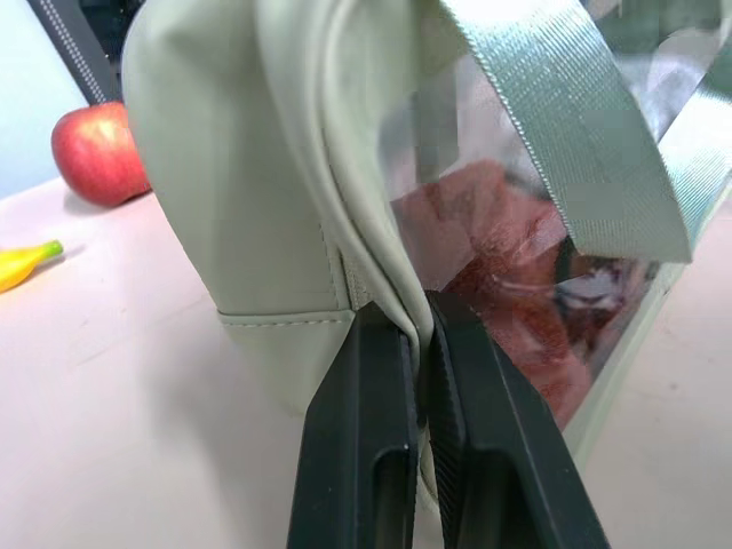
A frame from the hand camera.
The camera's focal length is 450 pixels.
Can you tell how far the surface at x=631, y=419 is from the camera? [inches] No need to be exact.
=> approximately 5 in
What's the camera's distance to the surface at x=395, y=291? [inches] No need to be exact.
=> approximately 3 in
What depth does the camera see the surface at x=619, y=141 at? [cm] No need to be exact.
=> approximately 9 cm
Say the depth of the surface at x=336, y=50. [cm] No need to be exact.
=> approximately 6 cm
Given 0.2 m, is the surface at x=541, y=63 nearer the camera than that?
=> yes
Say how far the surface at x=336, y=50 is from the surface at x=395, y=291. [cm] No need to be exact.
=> approximately 4 cm
